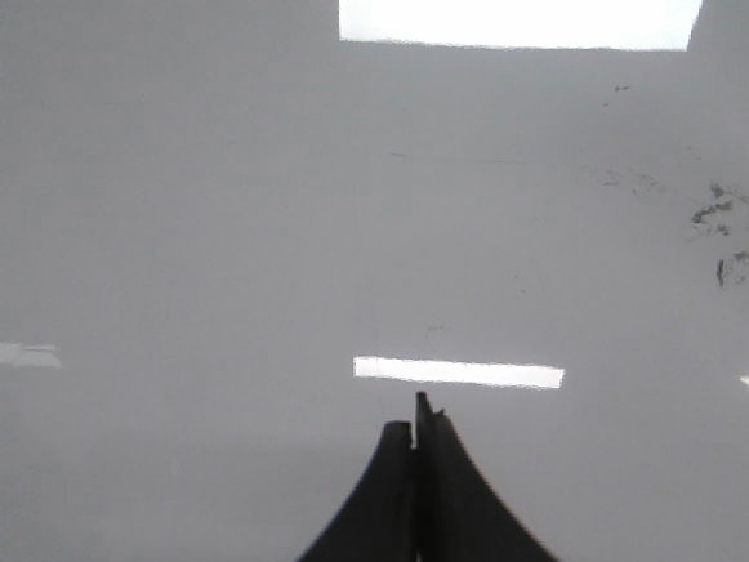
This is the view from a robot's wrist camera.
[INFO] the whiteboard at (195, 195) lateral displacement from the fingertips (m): left: 0.125
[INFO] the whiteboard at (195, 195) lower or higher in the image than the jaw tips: higher
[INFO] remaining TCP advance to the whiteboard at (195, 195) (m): 0.255
